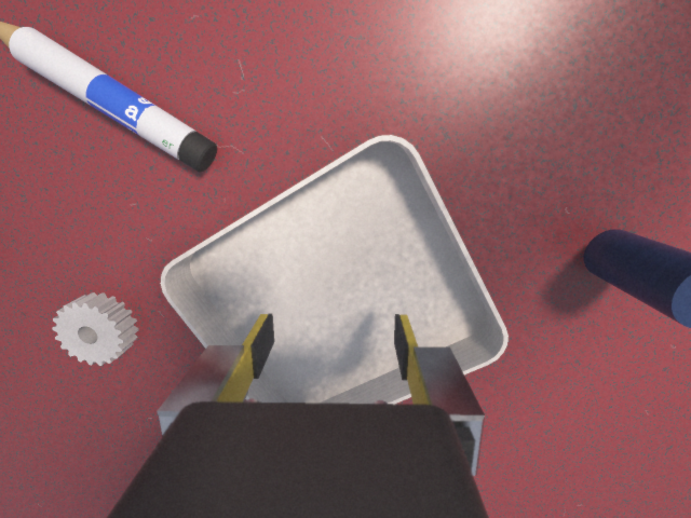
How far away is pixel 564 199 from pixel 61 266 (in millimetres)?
300

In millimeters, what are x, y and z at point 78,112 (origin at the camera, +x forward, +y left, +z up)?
(183, 144, 79)

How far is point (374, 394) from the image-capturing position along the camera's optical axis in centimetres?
20.8

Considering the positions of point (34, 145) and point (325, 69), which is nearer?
point (325, 69)

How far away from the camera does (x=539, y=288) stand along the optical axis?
19.9cm

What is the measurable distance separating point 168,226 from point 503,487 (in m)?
0.294

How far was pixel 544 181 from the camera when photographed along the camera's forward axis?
18.0cm

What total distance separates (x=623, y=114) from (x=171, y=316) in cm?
27.8

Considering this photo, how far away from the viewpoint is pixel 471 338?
0.675ft

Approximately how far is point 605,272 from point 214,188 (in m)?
0.214

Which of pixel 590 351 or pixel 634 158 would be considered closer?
pixel 634 158

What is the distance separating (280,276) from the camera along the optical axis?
0.203 meters

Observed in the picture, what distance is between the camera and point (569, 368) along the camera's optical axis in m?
0.215

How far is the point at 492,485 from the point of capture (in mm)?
249

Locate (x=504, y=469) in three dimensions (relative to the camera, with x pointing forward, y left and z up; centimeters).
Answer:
(24.4, -11.5, -15.2)

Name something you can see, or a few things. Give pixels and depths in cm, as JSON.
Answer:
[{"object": "gear", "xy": [105, 323], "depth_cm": 20.7}, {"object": "cylinder", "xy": [644, 271], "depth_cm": 15.0}, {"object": "marker", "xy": [108, 96], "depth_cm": 16.3}, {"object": "tray", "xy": [341, 281], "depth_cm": 20.2}]

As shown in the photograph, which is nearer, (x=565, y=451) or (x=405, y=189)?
(x=405, y=189)

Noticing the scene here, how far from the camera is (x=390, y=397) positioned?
0.650 ft
